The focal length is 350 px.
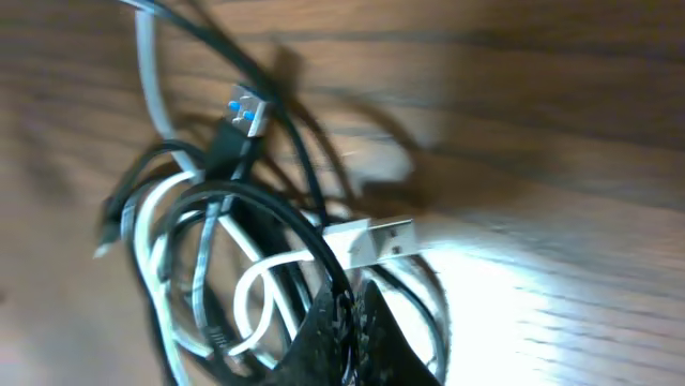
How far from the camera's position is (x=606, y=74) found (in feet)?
0.258

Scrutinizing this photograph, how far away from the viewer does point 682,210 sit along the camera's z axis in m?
0.080

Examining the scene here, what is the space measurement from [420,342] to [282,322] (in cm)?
5.4

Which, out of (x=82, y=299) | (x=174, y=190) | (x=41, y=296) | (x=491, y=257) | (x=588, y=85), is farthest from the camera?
(x=41, y=296)

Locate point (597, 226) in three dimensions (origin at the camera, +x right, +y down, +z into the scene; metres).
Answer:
(0.066, 0.009, 0.088)

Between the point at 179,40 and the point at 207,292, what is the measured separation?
0.105m

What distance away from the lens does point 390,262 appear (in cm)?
11.4

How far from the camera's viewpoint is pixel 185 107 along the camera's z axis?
0.133 metres

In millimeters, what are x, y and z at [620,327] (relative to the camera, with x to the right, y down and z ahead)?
(76, 37, 93)

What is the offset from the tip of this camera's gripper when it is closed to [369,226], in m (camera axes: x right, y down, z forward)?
(0.009, -0.024, 0.009)

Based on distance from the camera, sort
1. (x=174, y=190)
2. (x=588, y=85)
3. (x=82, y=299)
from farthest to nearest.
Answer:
(x=82, y=299) → (x=174, y=190) → (x=588, y=85)

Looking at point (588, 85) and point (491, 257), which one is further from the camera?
point (491, 257)

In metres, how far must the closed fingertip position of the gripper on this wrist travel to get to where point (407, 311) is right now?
0.033

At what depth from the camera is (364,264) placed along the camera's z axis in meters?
0.106

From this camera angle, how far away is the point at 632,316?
0.298 ft

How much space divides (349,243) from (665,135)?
8.0 cm

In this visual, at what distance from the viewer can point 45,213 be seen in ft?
0.658

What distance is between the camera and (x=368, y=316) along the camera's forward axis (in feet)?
0.247

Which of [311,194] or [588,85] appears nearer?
[588,85]

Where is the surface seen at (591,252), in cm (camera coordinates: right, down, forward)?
(6.6, 1.6, 9.0)

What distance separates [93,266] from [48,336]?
0.111 m

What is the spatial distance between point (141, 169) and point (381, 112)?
0.365ft

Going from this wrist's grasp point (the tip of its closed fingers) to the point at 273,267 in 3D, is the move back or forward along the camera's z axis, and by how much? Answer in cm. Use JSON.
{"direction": "forward", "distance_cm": 2.4}

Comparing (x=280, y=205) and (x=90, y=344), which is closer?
(x=280, y=205)

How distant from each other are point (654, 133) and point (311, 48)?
9.0 cm

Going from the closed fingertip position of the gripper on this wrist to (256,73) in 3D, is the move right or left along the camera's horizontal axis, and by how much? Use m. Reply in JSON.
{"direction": "left", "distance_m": 0.027}

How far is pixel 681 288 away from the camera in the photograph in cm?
8.5
